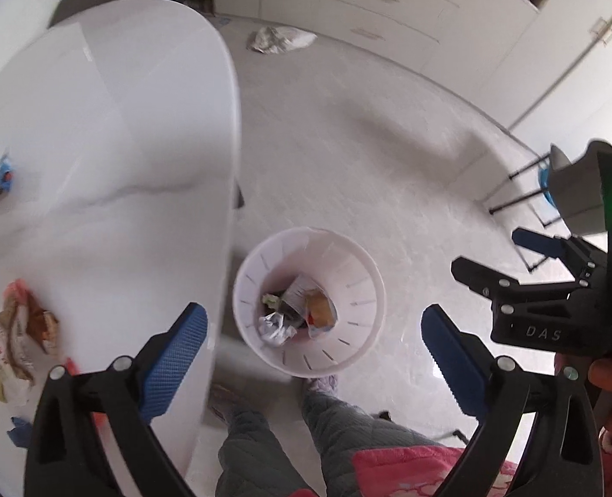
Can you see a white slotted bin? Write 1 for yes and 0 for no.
1
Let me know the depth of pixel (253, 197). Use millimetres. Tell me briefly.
Looks like 991 millimeters.
